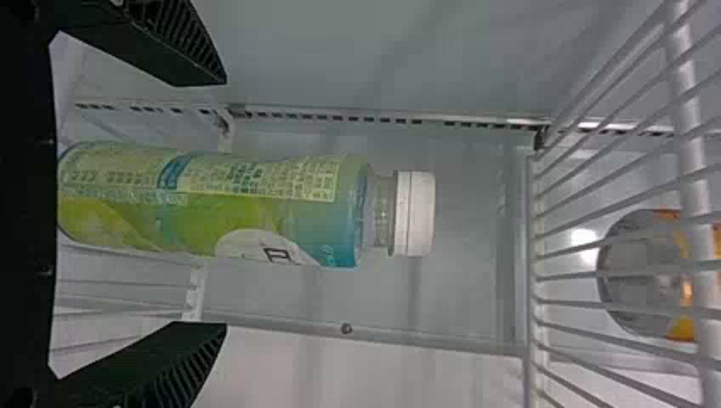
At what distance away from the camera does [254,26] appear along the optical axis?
22.8 centimetres

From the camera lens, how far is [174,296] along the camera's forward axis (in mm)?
321

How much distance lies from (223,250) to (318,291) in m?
0.176

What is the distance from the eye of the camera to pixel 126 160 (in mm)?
168

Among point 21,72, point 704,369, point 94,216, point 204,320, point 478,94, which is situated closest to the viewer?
point 21,72

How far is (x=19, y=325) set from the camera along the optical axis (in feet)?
0.231

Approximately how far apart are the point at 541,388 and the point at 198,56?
1.012 feet

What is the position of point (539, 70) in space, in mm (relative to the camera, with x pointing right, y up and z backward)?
(114, 87, -242)

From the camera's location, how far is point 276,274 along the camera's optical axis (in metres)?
0.339

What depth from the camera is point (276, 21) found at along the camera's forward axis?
0.728 feet

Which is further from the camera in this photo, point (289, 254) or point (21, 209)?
point (289, 254)

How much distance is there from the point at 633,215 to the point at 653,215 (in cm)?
1.4

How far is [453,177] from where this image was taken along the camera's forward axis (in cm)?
34.4

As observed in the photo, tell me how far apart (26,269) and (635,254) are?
22.6 cm

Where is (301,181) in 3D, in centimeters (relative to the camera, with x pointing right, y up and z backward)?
(-2.7, 0.9, -15.7)

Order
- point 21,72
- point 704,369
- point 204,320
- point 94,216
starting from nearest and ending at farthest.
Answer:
point 21,72
point 704,369
point 94,216
point 204,320

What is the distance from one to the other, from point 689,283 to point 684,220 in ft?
0.080

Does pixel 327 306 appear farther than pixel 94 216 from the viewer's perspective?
Yes

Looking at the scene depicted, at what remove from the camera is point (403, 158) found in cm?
34.9

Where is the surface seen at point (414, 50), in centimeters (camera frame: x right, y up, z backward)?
(3.0, 9.7, -23.5)

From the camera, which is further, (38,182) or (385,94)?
(385,94)

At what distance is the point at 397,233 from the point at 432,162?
0.657 feet

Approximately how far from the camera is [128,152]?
172mm
